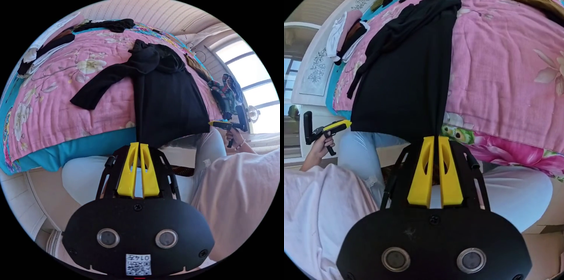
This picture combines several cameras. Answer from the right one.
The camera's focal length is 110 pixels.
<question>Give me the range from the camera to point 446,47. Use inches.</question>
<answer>Point 446,47 has a depth from the camera of 5.4 inches.</answer>
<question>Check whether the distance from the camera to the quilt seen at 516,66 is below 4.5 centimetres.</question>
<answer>no</answer>
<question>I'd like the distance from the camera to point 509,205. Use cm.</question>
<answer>The camera is separated from point 509,205 by 10.6 centimetres.</answer>
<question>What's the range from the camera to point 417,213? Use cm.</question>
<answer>The estimated depth of point 417,213 from the camera is 4.8 centimetres.</answer>
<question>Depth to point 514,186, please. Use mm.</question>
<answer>The camera sees point 514,186 at a depth of 121 millimetres.</answer>
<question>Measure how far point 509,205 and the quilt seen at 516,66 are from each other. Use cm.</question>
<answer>distance from point 509,205 to the quilt seen at 516,66 is roughly 20.9 centimetres</answer>
